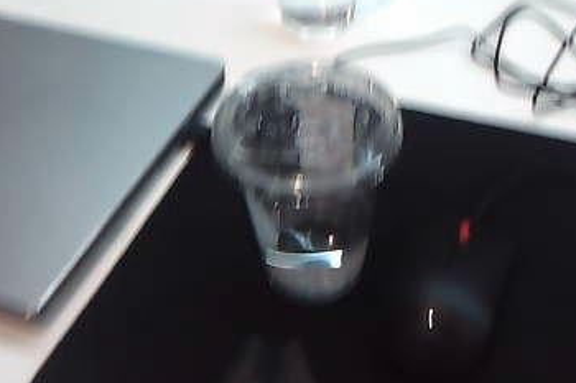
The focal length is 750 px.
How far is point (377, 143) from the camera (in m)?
0.37
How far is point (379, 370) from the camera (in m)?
0.39
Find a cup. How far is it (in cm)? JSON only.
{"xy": [306, 133], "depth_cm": 37.5}
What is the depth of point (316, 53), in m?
0.61
